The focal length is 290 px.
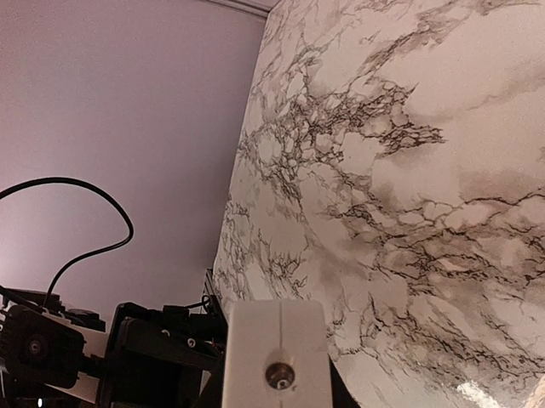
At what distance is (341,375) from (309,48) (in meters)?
0.420

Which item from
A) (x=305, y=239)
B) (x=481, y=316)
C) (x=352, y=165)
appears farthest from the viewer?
(x=305, y=239)

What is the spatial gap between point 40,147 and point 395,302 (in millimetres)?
784

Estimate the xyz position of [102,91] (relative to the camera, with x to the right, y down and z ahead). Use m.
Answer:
(-0.396, -0.269, 0.603)

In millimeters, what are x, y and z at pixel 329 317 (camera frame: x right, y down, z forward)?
(62, 112, 265)

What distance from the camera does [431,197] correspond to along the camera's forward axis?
18.1 centimetres

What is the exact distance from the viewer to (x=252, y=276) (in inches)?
18.52

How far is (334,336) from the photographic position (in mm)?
254

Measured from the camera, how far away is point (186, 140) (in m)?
0.697

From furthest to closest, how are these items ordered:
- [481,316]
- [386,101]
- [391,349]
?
[386,101]
[391,349]
[481,316]

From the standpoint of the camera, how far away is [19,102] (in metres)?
0.525

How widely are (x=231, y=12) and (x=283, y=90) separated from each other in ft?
1.335

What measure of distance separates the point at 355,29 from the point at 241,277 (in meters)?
0.435

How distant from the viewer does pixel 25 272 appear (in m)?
0.607

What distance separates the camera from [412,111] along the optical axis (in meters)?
0.204

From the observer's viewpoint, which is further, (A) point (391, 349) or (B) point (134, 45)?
(B) point (134, 45)

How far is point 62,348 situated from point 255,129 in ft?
1.694

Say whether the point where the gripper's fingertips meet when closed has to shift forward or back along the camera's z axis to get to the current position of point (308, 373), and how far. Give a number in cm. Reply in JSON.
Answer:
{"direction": "back", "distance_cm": 3.3}

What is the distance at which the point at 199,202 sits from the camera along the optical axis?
2.418ft

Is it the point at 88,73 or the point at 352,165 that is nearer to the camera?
the point at 352,165

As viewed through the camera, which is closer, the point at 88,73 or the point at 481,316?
the point at 481,316

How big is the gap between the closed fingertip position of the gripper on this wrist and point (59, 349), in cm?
11.6

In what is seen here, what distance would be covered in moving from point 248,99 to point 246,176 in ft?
0.676

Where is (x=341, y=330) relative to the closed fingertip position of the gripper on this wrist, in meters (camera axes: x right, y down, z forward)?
(0.068, 0.067, 0.152)

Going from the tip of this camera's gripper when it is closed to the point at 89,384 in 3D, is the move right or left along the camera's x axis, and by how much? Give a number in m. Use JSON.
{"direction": "left", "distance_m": 0.112}

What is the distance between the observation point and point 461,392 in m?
0.124

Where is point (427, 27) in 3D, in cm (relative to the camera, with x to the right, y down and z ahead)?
(13.3, -14.3, 18.6)
